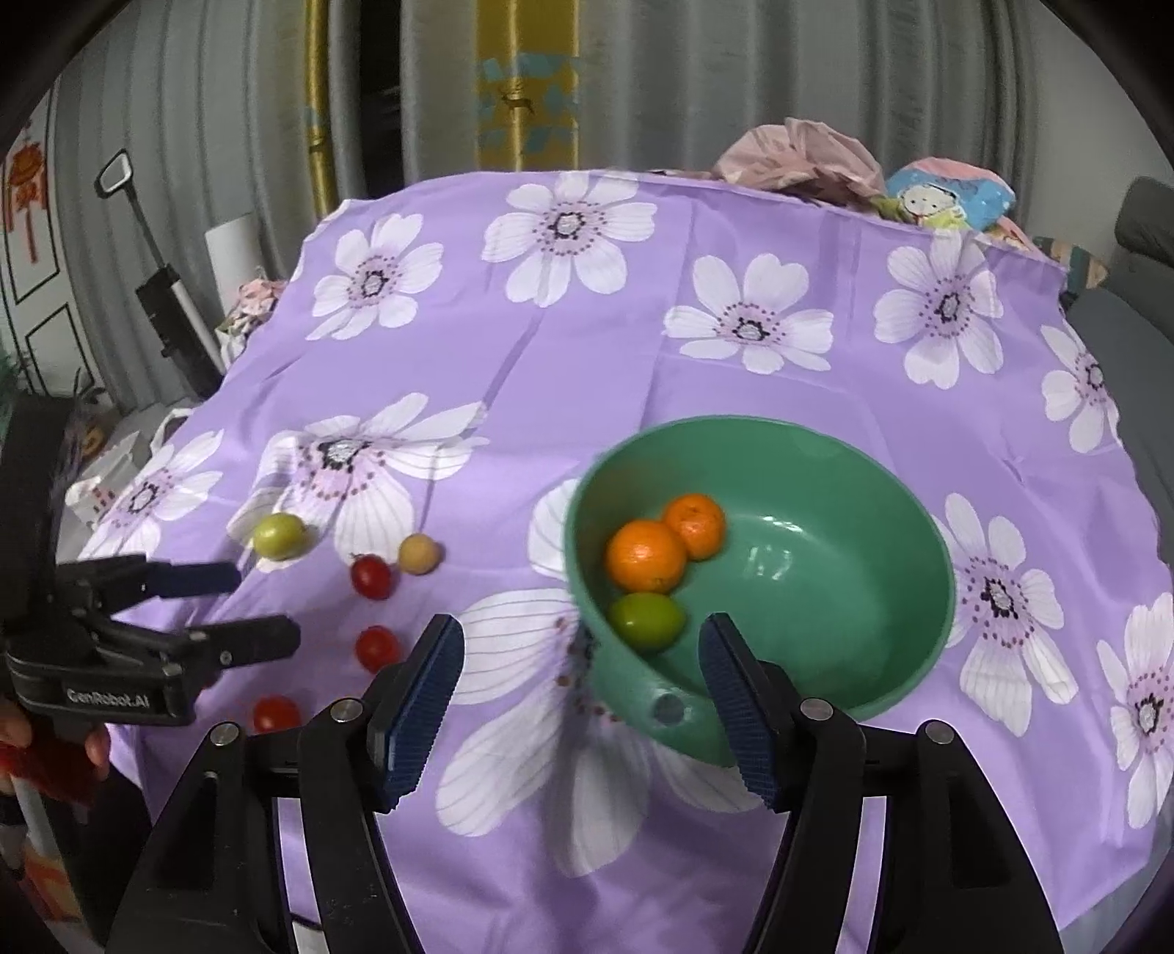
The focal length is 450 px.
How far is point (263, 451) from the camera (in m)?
0.395
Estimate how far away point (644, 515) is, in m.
0.290
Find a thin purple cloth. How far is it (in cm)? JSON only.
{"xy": [462, 339], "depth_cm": 55.0}
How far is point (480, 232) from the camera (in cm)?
58.5
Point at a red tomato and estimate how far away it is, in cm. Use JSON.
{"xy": [376, 647], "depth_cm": 22.1}
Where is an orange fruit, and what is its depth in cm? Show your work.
Position in the image: (646, 558)
Edges: (605, 554), (687, 558)
Size in pixels = √((687 − 605)² + (558 − 554)²) = 82 px
Actual size ≈ 4.8 cm
Distance = focal length × actual size / size in pixels = 450 × 4.8 / 82 = 26.3 cm
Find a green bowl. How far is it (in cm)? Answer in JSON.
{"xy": [833, 574], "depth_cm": 26.6}
